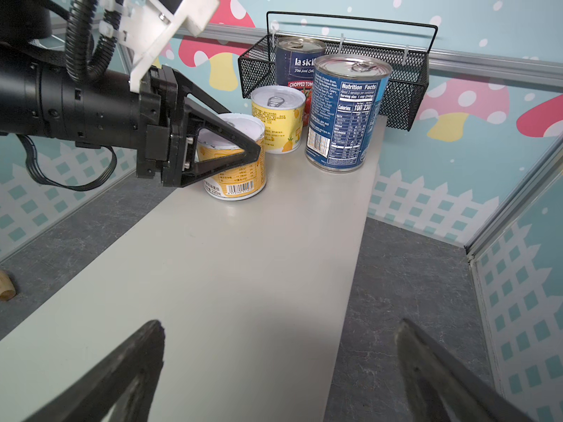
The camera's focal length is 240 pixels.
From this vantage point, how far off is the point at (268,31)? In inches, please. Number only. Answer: 21.7
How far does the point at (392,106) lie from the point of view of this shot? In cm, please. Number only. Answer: 42.4
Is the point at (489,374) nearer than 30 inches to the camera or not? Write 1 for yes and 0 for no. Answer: 1
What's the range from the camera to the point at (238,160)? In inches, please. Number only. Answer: 8.9
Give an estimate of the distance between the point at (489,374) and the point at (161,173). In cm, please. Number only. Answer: 67.9
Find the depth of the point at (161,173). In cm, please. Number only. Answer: 19.8
